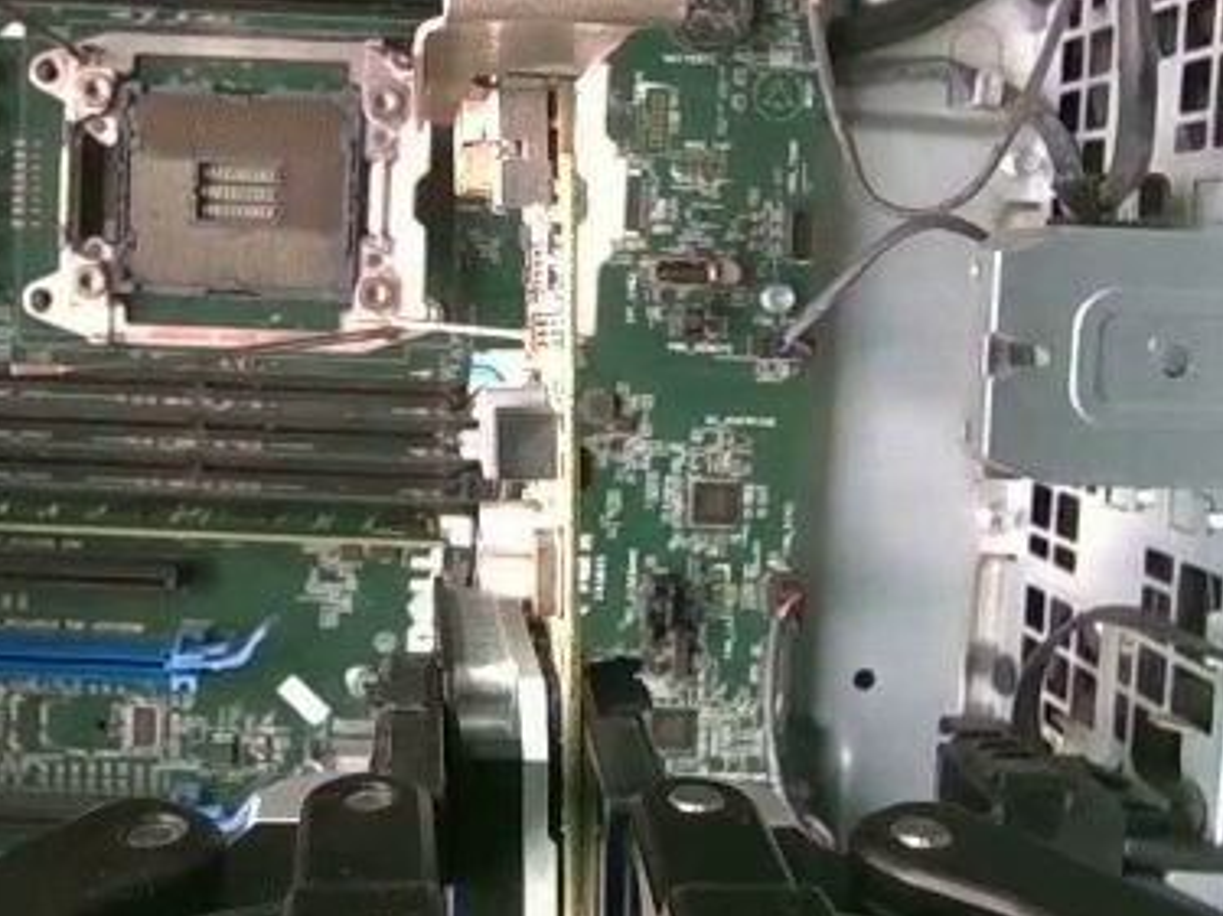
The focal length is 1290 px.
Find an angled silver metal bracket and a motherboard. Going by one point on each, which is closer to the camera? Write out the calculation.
Angled silver metal bracket: at (1149, 353), depth ~ 24.2 cm
Motherboard: at (112, 353), depth ~ 31.6 cm
Compare the depths: 24.2 < 31.6
Closer: angled silver metal bracket
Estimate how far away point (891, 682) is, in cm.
34.1
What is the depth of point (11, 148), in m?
0.314
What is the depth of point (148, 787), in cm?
32.3
